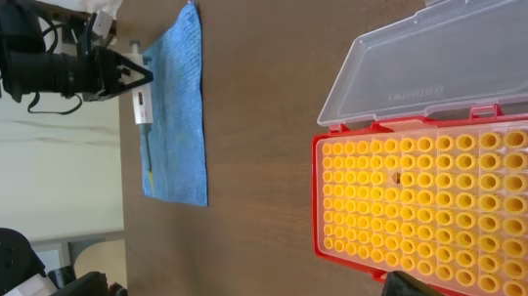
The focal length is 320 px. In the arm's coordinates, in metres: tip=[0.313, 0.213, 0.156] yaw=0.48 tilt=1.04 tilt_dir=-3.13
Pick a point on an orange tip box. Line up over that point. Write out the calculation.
Orange tip box: at (434, 190)
Where the gripper would land: (430, 231)
Error right in the picture ≈ 0.001 m
Error up in the picture ≈ 0.021 m
Picture right, in the arm's axes = (cos(yaw), sin(yaw)) = (cos(0.48), sin(0.48)) = (0.887, 0.462)
Picture up, in the arm's axes = (-sin(yaw), cos(yaw)) = (-0.462, 0.887)
Move = error right × picture right + error up × picture up = 0.001 × (0.887, 0.462) + 0.021 × (-0.462, 0.887) = (-0.009, 0.019) m
New position = tip + move = (0.313, 0.213) + (-0.009, 0.019) = (0.304, 0.232) m
Length of the move = √((-0.009)² + 0.019²) = 0.021 m
Lined up to begin with (within 0.02 m)? 0.021 ≥ 0.02, so no
